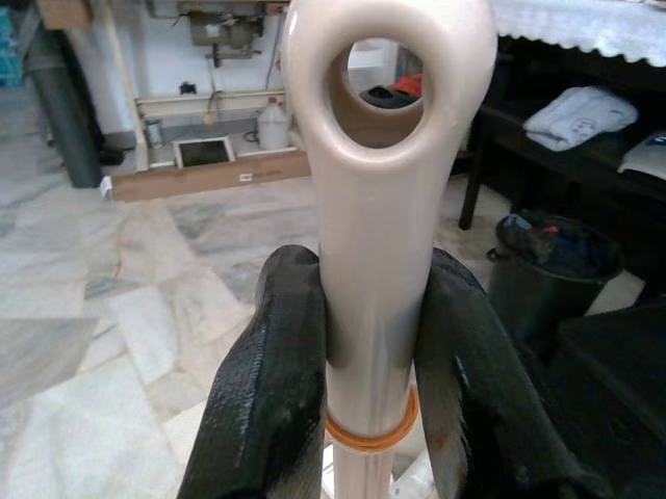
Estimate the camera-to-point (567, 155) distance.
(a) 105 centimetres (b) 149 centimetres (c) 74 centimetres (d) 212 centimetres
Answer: (a)
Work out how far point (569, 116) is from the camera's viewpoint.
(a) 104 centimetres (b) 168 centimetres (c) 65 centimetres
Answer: (a)
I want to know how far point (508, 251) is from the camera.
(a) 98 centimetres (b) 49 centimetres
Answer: (a)
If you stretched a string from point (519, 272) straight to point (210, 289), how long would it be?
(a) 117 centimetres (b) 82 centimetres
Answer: (b)
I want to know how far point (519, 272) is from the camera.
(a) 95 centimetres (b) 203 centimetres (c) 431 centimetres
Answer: (a)
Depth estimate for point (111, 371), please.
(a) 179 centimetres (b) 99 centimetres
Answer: (b)
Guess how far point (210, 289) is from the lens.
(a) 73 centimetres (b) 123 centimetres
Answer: (b)
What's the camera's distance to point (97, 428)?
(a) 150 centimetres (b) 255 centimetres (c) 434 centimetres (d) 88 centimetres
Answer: (d)
